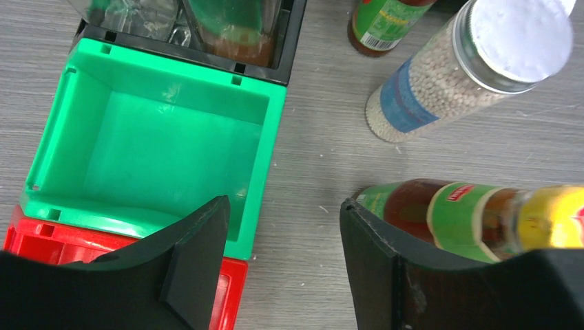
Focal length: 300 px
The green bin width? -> 12.0 cm
